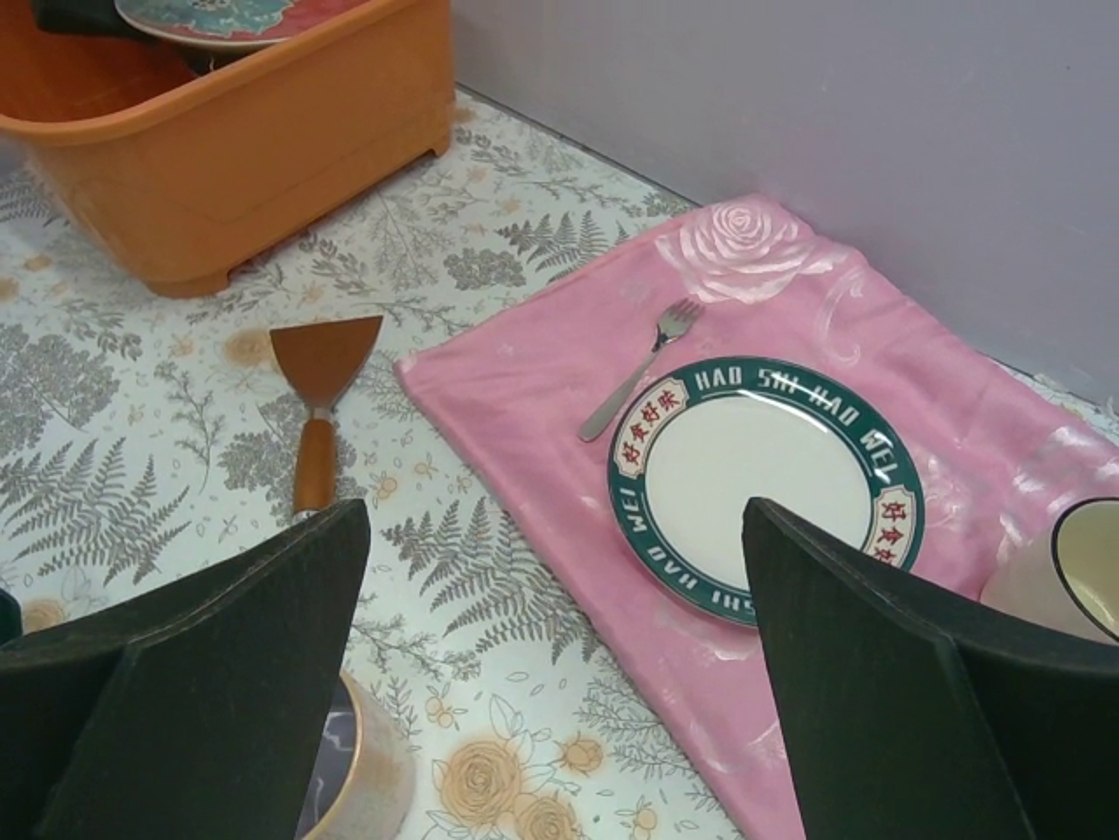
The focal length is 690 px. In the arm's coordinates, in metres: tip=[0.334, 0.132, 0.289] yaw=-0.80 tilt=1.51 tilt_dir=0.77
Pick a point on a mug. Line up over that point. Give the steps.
Mug: at (1062, 585)
Spot straight below the gripper: (559, 764)
Offset right in the picture: about 0.246 m
Offset up in the picture: about 0.062 m
Picture right, in the arm's axes = (cos(yaw), sin(yaw)) = (cos(-0.80), sin(-0.80)) = (0.697, -0.717)
Picture up, in the arm's axes = (-sin(yaw), cos(yaw)) = (0.717, 0.697)
Move = offset right * picture right + offset up * picture up = 0.246 * (0.697, -0.717) + 0.062 * (0.717, 0.697) = (0.216, -0.133) m
Goal = tip + move = (0.334, 0.132) + (0.216, -0.133) = (0.550, -0.001) m
Distance to move = sqrt(0.216^2 + (-0.133)^2) = 0.254 m
Lined up before the move (within 0.02 m)? 0.254 >= 0.02, so no
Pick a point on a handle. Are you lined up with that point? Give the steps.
Handle: at (597, 424)
Spot straight below the gripper: (559, 764)
Offset right in the picture: about 0.026 m
Offset up in the picture: about 0.217 m
Picture right, in the arm's axes = (cos(yaw), sin(yaw)) = (cos(-0.80), sin(-0.80)) = (0.697, -0.717)
Picture up, in the arm's axes = (-sin(yaw), cos(yaw)) = (0.717, 0.697)
Move = offset right * picture right + offset up * picture up = 0.026 * (0.697, -0.717) + 0.217 * (0.717, 0.697) = (0.174, 0.133) m
Goal = tip + move = (0.334, 0.132) + (0.174, 0.133) = (0.508, 0.265) m
Distance to move = sqrt(0.174^2 + 0.133^2) = 0.219 m
Lined up (within 0.02 m)? 0.219 >= 0.02, so no
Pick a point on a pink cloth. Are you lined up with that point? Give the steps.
Pink cloth: at (511, 389)
Spot straight below the gripper: (559, 764)
Offset right in the picture: about -0.035 m
Offset up in the picture: about 0.246 m
Picture right, in the arm's axes = (cos(yaw), sin(yaw)) = (cos(-0.80), sin(-0.80)) = (0.697, -0.717)
Picture up, in the arm's axes = (-sin(yaw), cos(yaw)) = (0.717, 0.697)
Move = offset right * picture right + offset up * picture up = -0.035 * (0.697, -0.717) + 0.246 * (0.717, 0.697) = (0.152, 0.197) m
Goal = tip + move = (0.334, 0.132) + (0.152, 0.197) = (0.486, 0.329) m
Distance to move = sqrt(0.152^2 + 0.197^2) = 0.249 m
Lined up (within 0.02 m)? 0.249 >= 0.02, so no
